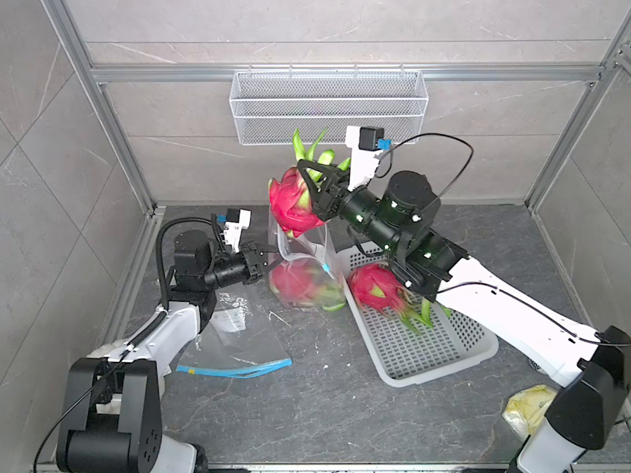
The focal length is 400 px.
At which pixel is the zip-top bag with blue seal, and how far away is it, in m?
(238, 341), 0.943 m
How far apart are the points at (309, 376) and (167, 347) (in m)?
0.428
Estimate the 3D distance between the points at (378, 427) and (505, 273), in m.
0.535
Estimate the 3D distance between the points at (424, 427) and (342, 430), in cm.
16.9
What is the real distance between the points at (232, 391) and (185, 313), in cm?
33.5
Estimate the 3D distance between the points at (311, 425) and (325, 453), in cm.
5.9
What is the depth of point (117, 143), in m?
1.062
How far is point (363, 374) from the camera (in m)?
0.894
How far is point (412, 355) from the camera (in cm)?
91.4
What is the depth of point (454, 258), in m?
0.541
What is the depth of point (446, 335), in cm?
94.7
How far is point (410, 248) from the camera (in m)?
0.538
